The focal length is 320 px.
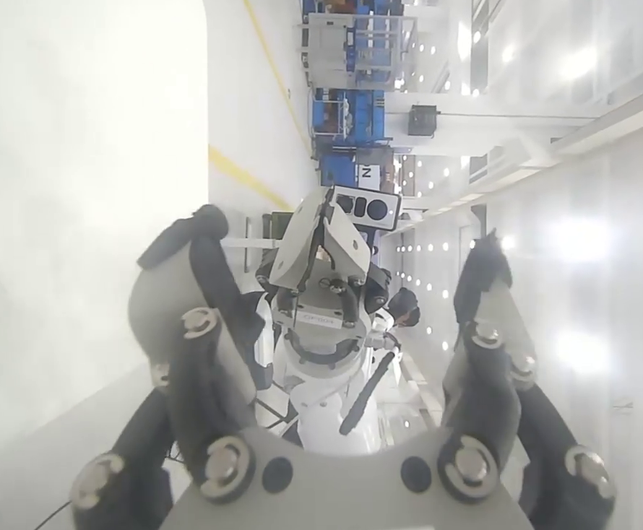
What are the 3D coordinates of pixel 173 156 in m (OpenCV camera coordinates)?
(-0.215, -0.165, 0.499)

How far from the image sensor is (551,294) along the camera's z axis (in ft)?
15.292

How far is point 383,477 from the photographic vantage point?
0.062 metres

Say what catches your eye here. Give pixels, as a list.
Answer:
- zip tie [326,206]

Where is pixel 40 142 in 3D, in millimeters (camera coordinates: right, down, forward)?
(-239, -108, 301)

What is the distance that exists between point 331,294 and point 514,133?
21.312ft

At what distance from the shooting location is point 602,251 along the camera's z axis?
4124mm

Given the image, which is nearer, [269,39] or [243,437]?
[243,437]

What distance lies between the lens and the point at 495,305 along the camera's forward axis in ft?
0.305

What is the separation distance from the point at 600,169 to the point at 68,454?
20.117 feet

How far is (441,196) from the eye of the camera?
6.697 meters

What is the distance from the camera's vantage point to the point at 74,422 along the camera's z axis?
3.989 feet

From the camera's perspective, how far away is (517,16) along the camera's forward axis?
4970mm

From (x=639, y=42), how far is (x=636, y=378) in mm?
4163

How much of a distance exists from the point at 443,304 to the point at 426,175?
2864mm

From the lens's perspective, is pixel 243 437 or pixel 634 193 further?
pixel 634 193

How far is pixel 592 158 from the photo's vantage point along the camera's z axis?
4344mm

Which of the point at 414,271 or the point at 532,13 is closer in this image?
the point at 532,13
